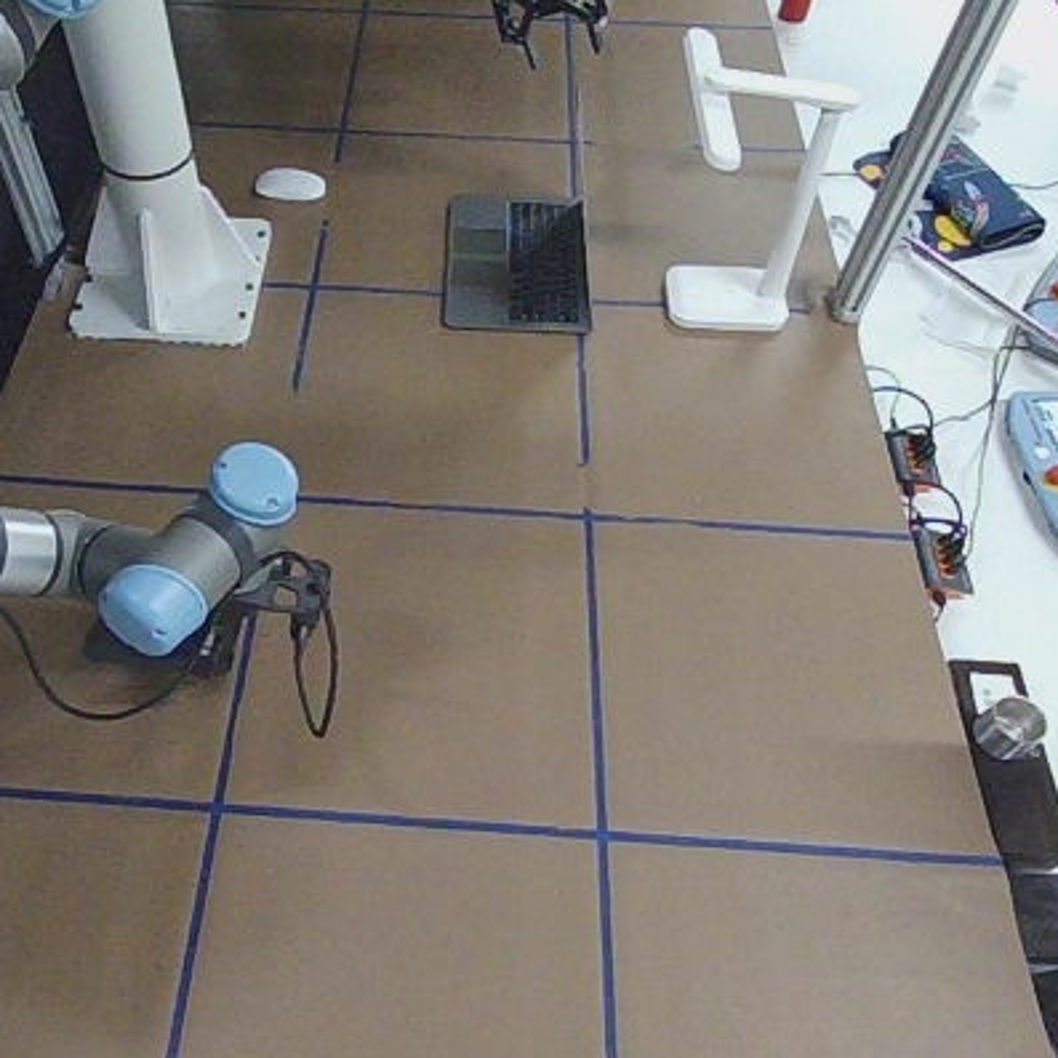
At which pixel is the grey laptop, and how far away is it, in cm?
(507, 265), 149.6 cm
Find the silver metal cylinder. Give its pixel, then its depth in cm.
(1014, 728), 108.0 cm
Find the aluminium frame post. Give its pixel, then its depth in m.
(883, 235), 1.316 m
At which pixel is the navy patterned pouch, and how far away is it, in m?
(968, 209), 1.715 m
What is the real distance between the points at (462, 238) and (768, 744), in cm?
88.7
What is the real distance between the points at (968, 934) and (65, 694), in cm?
96.0
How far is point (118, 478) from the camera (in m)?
1.271
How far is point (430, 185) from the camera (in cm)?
163.0
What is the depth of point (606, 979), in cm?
93.1
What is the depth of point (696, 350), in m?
1.407
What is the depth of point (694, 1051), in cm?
89.3
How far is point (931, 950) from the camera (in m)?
0.943
